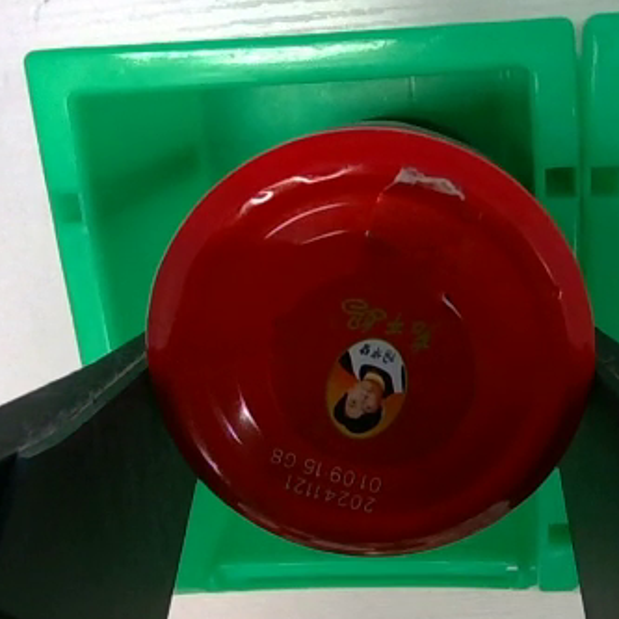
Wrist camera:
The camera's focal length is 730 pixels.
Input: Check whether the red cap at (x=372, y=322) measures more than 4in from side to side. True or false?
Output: false
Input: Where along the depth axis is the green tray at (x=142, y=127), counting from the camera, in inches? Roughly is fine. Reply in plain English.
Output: It's 7in away.
